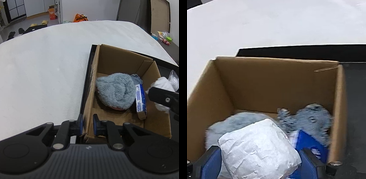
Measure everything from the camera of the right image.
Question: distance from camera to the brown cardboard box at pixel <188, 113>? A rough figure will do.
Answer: Its depth is about 9in.

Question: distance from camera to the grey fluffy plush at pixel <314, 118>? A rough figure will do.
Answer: Its depth is about 11in.

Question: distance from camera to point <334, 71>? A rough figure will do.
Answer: Its depth is about 10in.

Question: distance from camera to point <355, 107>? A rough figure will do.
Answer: Its depth is about 13in.

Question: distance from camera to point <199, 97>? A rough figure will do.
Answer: Its depth is about 10in.

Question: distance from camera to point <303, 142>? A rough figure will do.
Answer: Its depth is about 9in.

